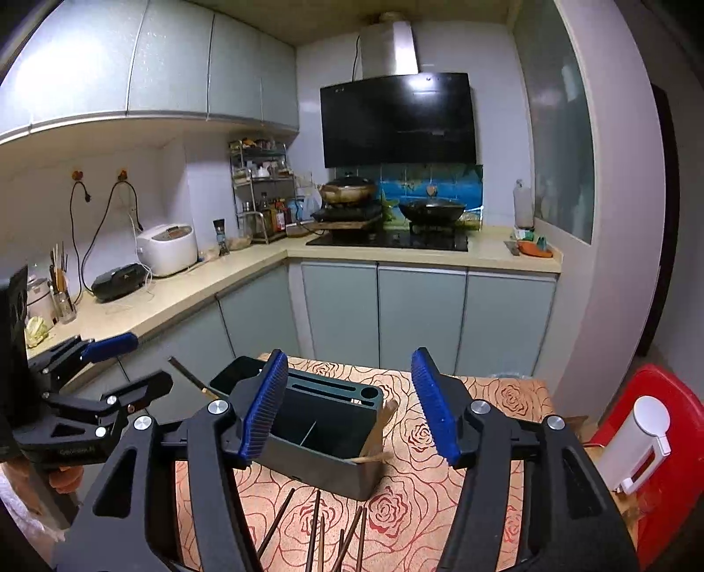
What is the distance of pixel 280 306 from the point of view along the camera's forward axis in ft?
4.151

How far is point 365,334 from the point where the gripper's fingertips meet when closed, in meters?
1.145

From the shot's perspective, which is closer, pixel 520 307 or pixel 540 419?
pixel 540 419

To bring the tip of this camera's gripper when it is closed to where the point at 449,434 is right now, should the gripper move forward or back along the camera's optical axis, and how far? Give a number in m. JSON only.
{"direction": "back", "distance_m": 0.056}

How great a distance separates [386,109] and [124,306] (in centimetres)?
151.3

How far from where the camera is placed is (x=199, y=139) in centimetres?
106.9

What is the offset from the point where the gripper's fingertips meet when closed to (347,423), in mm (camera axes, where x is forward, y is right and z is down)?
(151, -3, 117)

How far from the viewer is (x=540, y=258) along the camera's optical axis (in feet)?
2.892

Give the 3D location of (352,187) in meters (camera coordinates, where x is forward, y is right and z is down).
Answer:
(1.228, 0.012, -0.478)

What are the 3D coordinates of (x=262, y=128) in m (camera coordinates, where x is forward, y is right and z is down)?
(1.273, -0.492, -0.898)

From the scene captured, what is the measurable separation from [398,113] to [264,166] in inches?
31.60

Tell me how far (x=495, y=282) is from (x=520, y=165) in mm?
784

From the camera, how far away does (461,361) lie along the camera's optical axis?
44.03 inches

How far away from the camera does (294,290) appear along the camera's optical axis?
1320 millimetres

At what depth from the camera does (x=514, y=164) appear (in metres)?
1.172

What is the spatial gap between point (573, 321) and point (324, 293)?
1047 mm

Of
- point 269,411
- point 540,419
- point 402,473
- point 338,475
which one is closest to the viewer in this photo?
point 269,411

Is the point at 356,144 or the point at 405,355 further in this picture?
the point at 356,144

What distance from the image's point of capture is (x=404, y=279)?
108.3cm

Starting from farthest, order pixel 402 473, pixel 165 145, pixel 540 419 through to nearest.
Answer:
pixel 165 145
pixel 540 419
pixel 402 473

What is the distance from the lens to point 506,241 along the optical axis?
114.7cm

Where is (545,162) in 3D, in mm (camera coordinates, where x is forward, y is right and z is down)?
(933, 929, -597)

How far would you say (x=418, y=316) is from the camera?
3.677ft

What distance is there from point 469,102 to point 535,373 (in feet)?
4.442

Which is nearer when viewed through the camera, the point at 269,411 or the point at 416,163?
the point at 269,411

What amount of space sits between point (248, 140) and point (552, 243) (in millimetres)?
1586

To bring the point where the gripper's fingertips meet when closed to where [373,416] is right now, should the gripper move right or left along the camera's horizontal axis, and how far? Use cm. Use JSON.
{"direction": "right", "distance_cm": 2.3}
